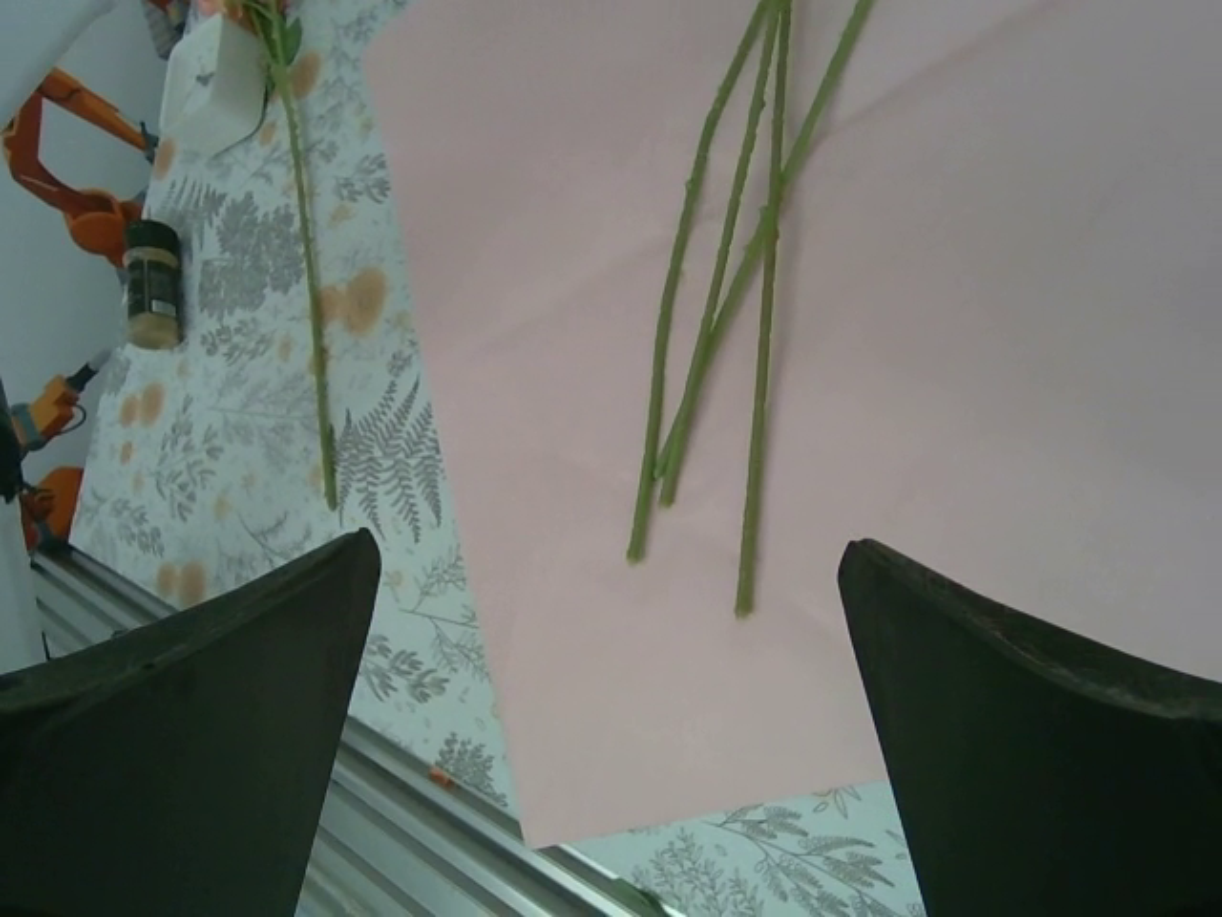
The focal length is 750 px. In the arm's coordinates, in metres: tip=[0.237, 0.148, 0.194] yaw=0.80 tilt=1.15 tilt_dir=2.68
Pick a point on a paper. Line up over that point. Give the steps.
Paper: pixel (999, 377)
Where the gripper would land: (867, 577)
Offset right in the picture ≈ 0.054 m
Offset up in the picture ≈ 0.073 m
Picture right, in the arm's axes = (cos(yaw), sin(yaw)) = (cos(0.80), sin(0.80)) = (0.697, 0.717)
Picture up, in the arm's axes = (-sin(yaw), cos(yaw)) = (-0.717, 0.697)
Move = offset right × picture right + offset up × picture up = 0.054 × (0.697, 0.717) + 0.073 × (-0.717, 0.697) = (-0.015, 0.090) m
Goal = tip + move = (0.237, 0.148) + (-0.015, 0.090) = (0.222, 0.238) m
Distance to move = √((-0.015)² + 0.090²) = 0.091 m
Lined up already (within 0.02 m)? 0.091 ≥ 0.02, so no
